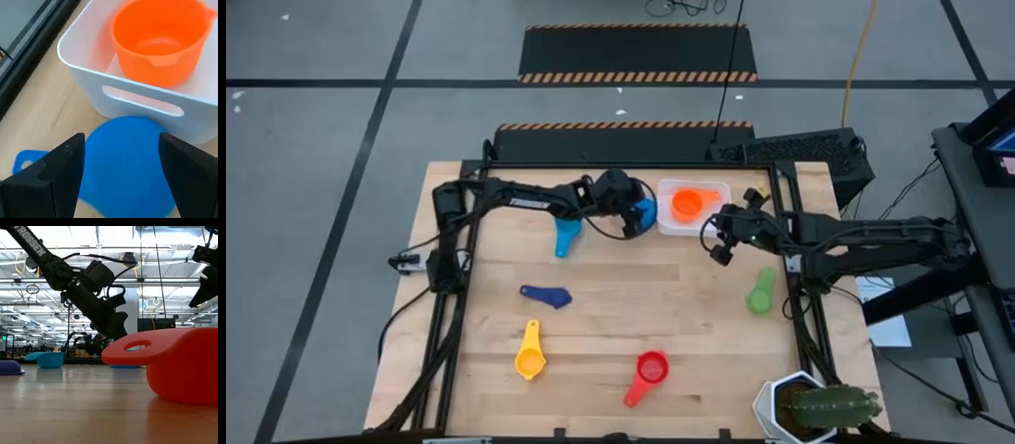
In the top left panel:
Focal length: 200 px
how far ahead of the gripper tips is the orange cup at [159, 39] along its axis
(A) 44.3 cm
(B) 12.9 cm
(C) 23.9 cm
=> B
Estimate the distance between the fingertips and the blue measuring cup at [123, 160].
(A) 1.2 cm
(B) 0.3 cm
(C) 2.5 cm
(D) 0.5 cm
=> C
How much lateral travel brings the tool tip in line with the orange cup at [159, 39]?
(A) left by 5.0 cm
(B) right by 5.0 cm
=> B
